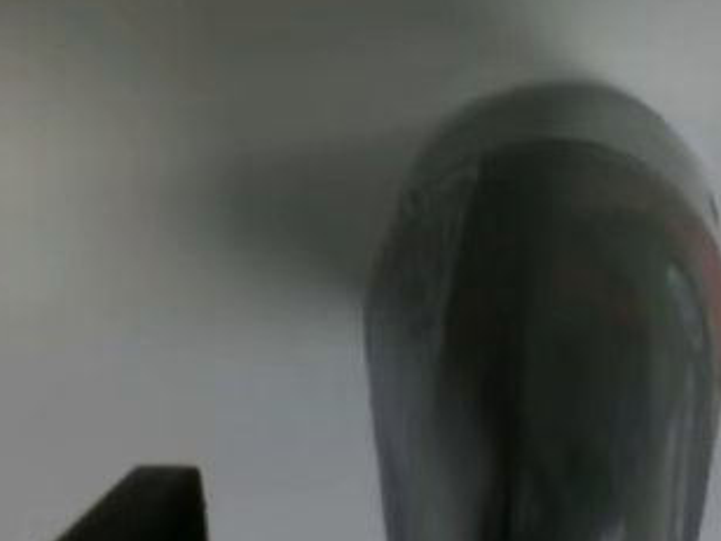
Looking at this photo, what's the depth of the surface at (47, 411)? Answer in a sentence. The depth is 9.2 inches.
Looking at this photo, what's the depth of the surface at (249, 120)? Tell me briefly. Roughly 8.2 inches from the viewpoint.
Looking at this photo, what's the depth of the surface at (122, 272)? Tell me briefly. Depth: 8.7 inches.
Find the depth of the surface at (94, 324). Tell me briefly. 8.9 inches.
